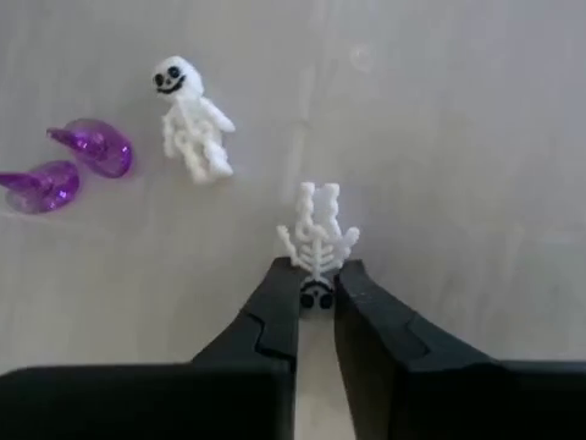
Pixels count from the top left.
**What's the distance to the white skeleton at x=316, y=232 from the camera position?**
9.9 cm

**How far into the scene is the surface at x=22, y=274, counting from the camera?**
11.5 cm

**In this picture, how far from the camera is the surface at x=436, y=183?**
9.9 cm

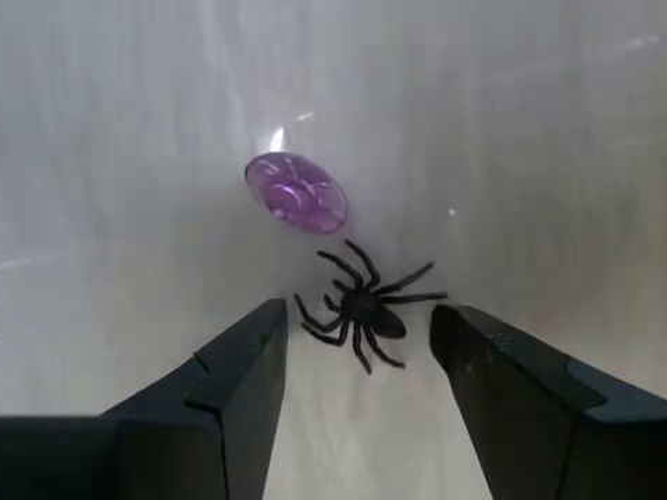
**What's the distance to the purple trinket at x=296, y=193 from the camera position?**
9.8 cm

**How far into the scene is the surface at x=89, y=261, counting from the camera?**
10.7 cm

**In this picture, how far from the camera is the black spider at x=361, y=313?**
10.4 cm

